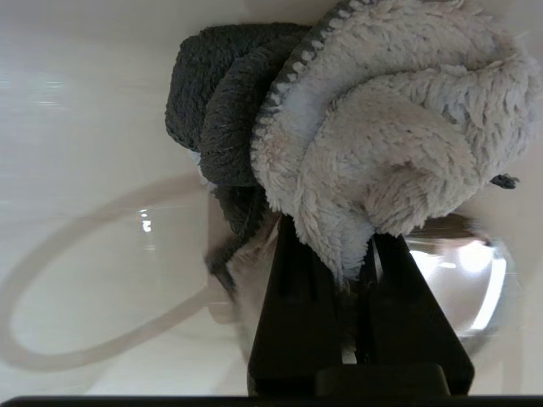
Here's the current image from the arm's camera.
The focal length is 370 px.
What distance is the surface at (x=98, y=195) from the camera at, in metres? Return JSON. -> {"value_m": 0.118}
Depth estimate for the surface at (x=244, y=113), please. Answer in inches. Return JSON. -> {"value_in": 4.1}
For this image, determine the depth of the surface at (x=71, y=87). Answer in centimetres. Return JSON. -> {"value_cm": 11.0}
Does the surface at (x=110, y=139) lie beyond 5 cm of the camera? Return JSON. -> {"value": true}
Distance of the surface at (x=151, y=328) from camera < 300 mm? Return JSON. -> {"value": true}
